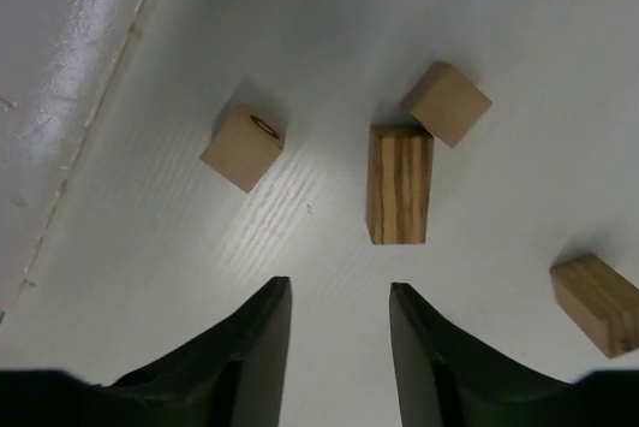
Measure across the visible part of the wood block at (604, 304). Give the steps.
Physical span ≈ 3.7 cm
Endpoints: (580, 327), (629, 282)
Apparent span = √((629 − 580)² + (327 − 282)²) = 67 px
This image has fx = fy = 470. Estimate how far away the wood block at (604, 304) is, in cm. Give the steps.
Distance = focal length × physical span ÷ apparent span = 470 × 3.7 ÷ 67 = 26.0 cm
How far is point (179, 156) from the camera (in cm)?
25.6
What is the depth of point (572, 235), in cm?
29.4
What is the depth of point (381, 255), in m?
0.289
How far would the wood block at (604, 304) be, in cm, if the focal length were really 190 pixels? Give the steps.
Distance = focal length × physical span ÷ apparent span = 190 × 3.7 ÷ 67 = 10.5 cm
